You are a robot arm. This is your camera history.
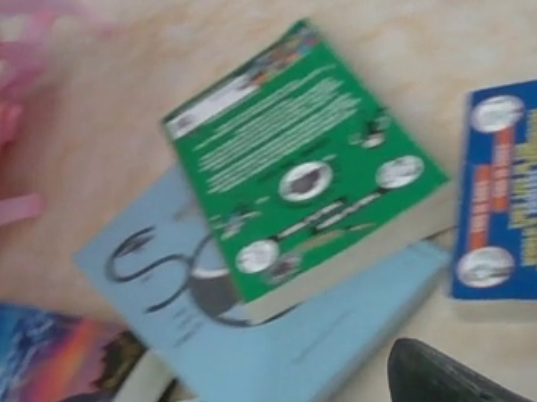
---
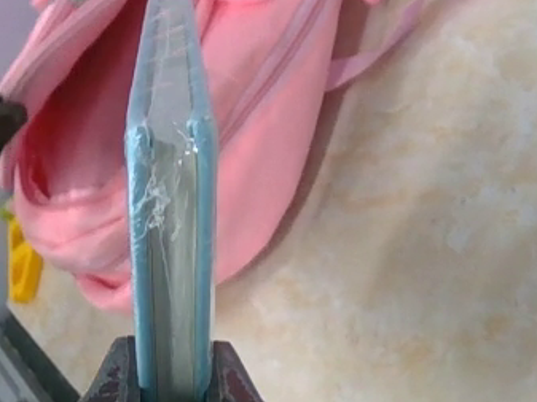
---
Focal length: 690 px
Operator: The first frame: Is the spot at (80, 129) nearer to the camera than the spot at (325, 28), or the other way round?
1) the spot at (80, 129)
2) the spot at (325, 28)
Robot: 2)
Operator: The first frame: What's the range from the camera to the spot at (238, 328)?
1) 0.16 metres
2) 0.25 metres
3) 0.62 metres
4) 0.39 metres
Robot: 4)
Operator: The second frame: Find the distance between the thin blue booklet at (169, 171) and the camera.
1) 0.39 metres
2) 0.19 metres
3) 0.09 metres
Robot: 3)
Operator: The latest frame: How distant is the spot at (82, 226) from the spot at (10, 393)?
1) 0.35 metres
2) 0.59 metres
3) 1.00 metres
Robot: 1)
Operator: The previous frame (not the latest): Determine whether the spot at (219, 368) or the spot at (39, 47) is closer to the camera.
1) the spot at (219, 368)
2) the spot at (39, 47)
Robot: 1)
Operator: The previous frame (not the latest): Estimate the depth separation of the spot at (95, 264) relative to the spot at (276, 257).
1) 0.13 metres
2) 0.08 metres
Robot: 2)
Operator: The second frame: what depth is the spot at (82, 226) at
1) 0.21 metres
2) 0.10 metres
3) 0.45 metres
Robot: 3)
